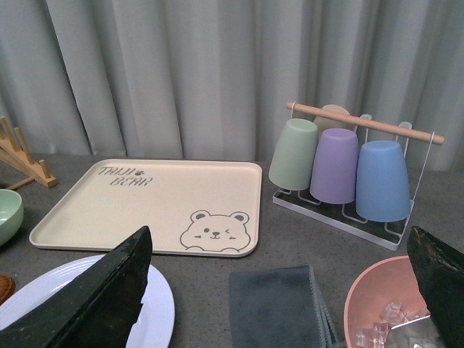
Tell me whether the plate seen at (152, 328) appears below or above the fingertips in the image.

below

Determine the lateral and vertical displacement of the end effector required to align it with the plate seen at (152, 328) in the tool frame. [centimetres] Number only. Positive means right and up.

(-12.1, -28.1)

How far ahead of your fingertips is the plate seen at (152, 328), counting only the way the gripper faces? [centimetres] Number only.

14.2

